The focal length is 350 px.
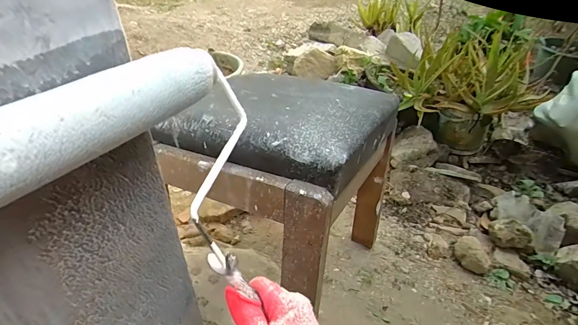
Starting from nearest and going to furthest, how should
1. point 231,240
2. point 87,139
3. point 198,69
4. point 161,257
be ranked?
1. point 87,139
2. point 198,69
3. point 161,257
4. point 231,240

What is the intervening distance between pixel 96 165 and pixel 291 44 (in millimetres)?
2363

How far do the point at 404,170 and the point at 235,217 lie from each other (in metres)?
0.582

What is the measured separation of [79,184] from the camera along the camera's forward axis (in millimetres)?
320

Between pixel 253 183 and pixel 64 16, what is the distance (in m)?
0.285

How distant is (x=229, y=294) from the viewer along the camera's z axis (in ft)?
1.012

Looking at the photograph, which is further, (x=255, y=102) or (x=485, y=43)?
(x=485, y=43)

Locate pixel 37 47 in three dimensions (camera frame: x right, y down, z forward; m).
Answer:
(-0.185, -0.085, 0.261)

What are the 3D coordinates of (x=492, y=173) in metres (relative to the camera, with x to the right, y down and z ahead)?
(0.756, 0.040, 1.322)

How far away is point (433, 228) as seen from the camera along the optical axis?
983 mm

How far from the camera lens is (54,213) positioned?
309 mm

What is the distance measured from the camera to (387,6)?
6.693 feet

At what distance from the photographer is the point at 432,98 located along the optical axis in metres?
1.240

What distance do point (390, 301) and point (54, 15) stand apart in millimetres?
752

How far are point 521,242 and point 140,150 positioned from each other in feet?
3.013

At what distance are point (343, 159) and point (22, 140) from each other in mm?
337

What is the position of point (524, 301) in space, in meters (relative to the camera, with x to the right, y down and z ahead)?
(0.526, 0.311, 0.793)

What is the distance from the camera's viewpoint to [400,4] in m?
1.986

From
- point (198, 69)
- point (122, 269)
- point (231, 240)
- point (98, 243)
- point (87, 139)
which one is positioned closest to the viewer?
point (87, 139)

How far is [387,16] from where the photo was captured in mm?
2033

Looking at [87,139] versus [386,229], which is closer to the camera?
[87,139]

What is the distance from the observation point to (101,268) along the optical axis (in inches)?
14.49

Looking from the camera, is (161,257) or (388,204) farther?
(388,204)
